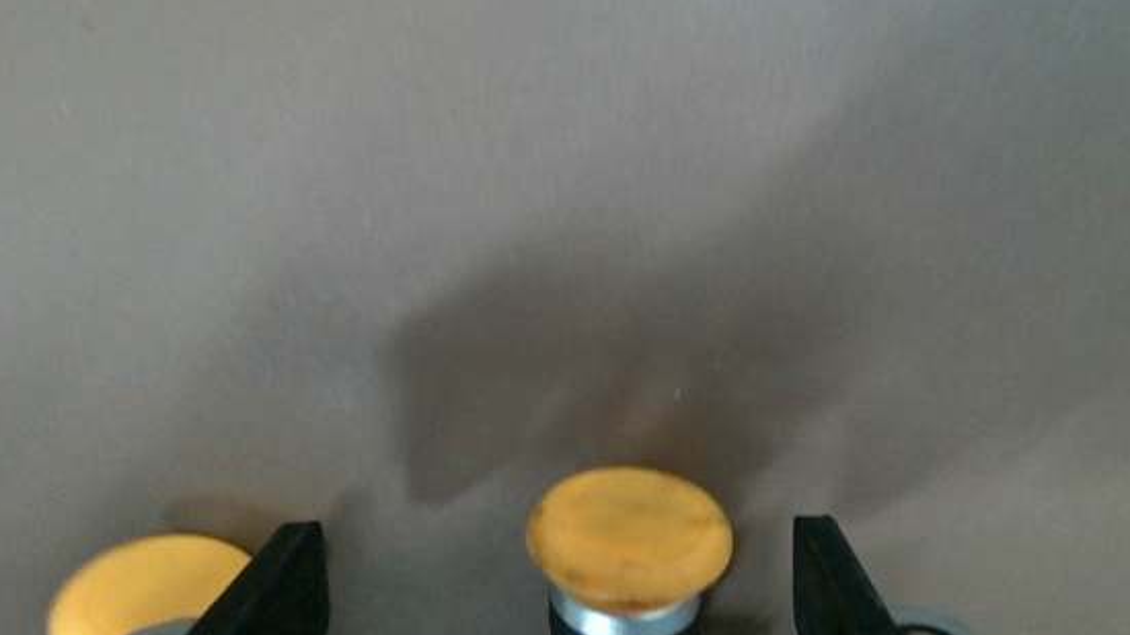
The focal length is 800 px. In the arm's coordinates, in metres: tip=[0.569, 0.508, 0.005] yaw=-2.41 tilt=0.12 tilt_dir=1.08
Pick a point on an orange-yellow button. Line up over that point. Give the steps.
Orange-yellow button: at (629, 545)
Where the gripper would land: (561, 533)
Offset right in the picture ≈ 0.016 m
Offset up in the picture ≈ 0.010 m
Picture right, in the arm's axes = (cos(yaw), sin(yaw)) = (cos(-2.41), sin(-2.41)) = (-0.744, -0.668)
Picture up, in the arm's axes = (-sin(yaw), cos(yaw)) = (0.668, -0.744)
Move = offset right * picture right + offset up * picture up = 0.016 * (-0.744, -0.668) + 0.010 * (0.668, -0.744) = (-0.005, -0.018) m
Goal = tip + move = (0.569, 0.508) + (-0.005, -0.018) = (0.564, 0.490) m
Distance to move = sqrt((-0.005)^2 + (-0.018)^2) = 0.019 m
Lined up already (within 0.02 m)? 0.019 < 0.02, so yes
